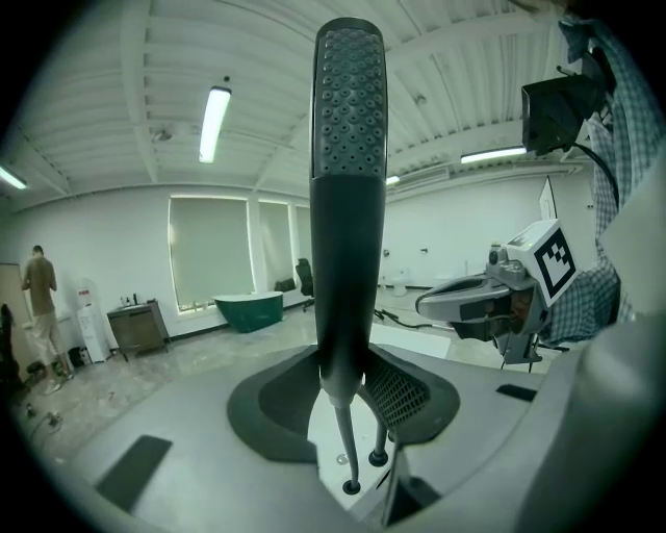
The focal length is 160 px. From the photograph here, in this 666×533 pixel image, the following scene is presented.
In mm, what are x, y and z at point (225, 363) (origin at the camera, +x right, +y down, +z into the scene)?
(-1455, 1308, 1561)

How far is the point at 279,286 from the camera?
3.59m

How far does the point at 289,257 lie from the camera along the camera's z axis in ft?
12.68

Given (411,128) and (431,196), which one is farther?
(431,196)

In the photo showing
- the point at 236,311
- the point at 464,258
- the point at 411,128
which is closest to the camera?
the point at 411,128

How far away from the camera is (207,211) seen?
8.445ft

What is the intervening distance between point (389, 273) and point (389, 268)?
0.16m

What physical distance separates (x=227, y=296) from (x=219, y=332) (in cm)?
72.2

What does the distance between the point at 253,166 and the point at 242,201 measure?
3.037 ft

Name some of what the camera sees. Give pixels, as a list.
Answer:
- thin hose (348, 438)

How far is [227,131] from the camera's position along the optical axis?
1.39 metres

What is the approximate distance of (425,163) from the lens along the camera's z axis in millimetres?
2764

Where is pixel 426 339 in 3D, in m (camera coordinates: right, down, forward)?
(0.563, 0.498, 0.874)

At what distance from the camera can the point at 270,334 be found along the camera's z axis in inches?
94.87

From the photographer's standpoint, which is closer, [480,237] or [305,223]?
[480,237]

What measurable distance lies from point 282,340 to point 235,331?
3.638ft

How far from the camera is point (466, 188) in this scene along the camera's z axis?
285.6cm

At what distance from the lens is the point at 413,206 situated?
3870mm
